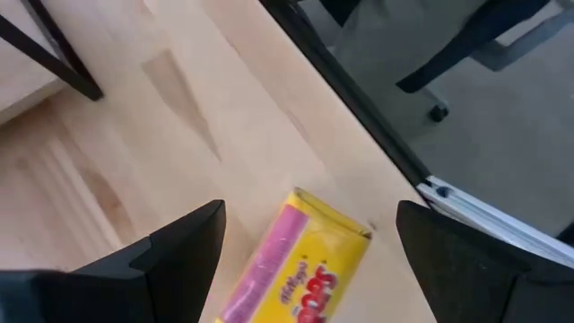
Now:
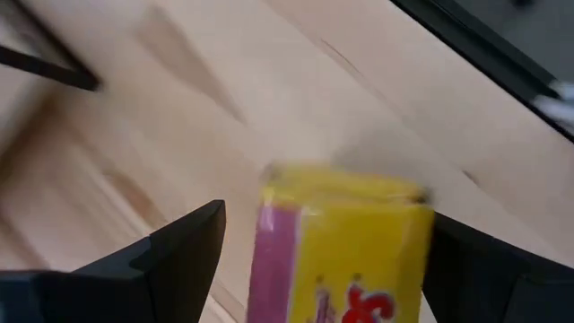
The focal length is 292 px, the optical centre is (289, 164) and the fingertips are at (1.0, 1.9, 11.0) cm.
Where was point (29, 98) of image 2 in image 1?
[38, 92]
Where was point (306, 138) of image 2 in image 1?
[264, 179]
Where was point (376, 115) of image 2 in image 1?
[318, 173]
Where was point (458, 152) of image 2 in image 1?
[368, 209]
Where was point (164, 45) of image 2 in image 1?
[166, 81]
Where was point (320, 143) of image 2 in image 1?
[275, 184]
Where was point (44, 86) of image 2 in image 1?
[54, 86]
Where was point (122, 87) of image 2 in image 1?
[120, 104]
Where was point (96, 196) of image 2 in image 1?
[65, 189]
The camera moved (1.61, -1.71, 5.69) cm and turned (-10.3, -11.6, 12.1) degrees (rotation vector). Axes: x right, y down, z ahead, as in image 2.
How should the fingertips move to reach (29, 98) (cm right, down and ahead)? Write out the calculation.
Match in image 1: (38, 92)
Lens distortion: small
With the camera's turn undone = (38, 92) rotated by (10.3, 11.6, -12.1) degrees = (106, 93)
Parallax in x = 106 - 29 = 77 px
Pixels from centre = 106 - 289 = -183 px
Depth = (focal length · move right - pixels from centre · move ahead) / parallax = (292 · 1.61 - (-183) · 5.69) / 77 = (470.12 - (-1041.27)) / 77 = 1511.39 / 77 = 19.6 cm
Right of the camera ≈ -17.7 cm
Down from the camera ≈ -4.5 cm
From the fingertips = (right, down, depth) - fingertips = (-17.7, -4.5, 19.6) - (1.0, 1.9, 11.0) = (-18.7, -6.4, 8.6) cm
Is that point where the fingertips would close? no
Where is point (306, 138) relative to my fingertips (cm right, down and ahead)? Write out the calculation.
Match in image 1: (264, 179)
Lens distortion: small
With the camera's turn undone = (264, 179) rotated by (10.3, 11.6, -12.1) degrees = (321, 125)
Parallax in x = 321 - 306 = 15 px
Pixels from centre = 321 - 289 = 32 px
Depth = (focal length · move right - pixels from centre · move ahead) / parallax = (292 · 1.61 - 32 · 5.69) / 15 = (470.12 - 182.08) / 15 = 288.04 / 15 = 19.2 cm
Right of the camera = (x - centre x) · depth / focal length = (306 - 289) · 19.2 / 292 = 1.1 cm
Down from the camera = (y - centre y) · depth / focal length = (138 - 164) · 19.2 / 292 = -1.7 cm
From the fingertips = (right, down, depth) - fingertips = (1.1, -1.7, 19.2) - (1.0, 1.9, 11.0) = (0.1, -3.6, 8.2) cm
Is that point where the fingertips would close? no
